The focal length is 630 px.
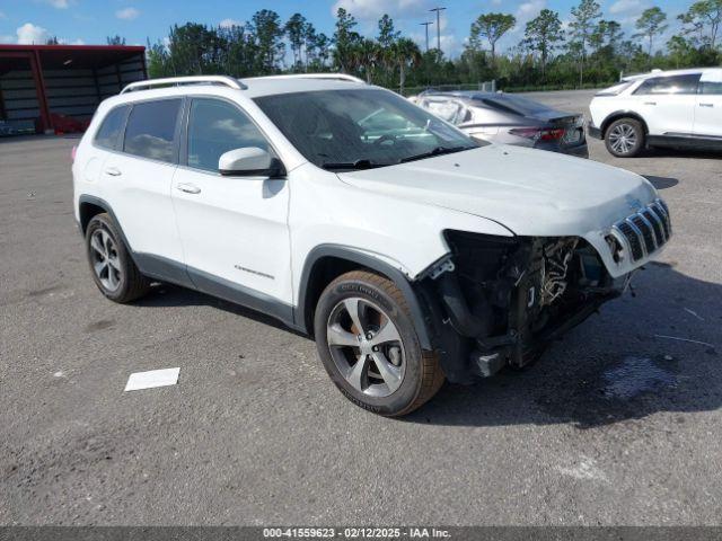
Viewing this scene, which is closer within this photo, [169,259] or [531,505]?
[531,505]

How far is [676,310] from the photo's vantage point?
4.61 m

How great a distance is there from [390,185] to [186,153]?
1752 millimetres

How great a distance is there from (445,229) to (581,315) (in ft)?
3.51

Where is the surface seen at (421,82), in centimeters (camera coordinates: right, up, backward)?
(541, 1682, -5612)

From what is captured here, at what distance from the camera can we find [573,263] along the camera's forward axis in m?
3.56

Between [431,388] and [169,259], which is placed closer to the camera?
[431,388]

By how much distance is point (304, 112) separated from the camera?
402 centimetres

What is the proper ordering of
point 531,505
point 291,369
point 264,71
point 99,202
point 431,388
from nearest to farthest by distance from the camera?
1. point 531,505
2. point 431,388
3. point 291,369
4. point 99,202
5. point 264,71

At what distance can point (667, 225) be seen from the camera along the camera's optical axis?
356 centimetres

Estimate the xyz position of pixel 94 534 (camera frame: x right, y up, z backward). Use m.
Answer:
(-1.14, -1.13, -2.67)

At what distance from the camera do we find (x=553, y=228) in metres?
2.92

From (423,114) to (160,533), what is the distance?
336cm

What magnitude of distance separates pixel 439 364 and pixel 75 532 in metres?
1.80

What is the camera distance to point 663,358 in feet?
12.8

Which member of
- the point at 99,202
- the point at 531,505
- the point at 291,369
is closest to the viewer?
the point at 531,505

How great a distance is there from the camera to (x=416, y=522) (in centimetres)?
264

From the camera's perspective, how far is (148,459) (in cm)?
318

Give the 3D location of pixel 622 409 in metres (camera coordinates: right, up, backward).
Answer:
(1.40, -0.75, -3.37)

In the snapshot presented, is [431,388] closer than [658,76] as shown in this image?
Yes

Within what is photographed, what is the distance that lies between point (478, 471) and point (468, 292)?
854mm

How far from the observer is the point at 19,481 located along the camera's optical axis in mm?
3057

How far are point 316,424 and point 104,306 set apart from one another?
9.63ft
